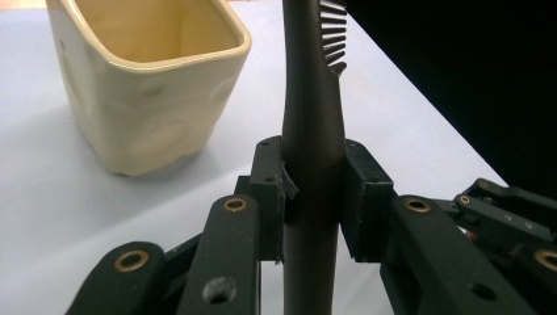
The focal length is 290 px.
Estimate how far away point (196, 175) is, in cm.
22.6
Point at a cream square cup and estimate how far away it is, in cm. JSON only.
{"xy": [154, 53], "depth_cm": 21.3}
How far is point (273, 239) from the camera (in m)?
0.079
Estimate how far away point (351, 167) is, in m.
0.084
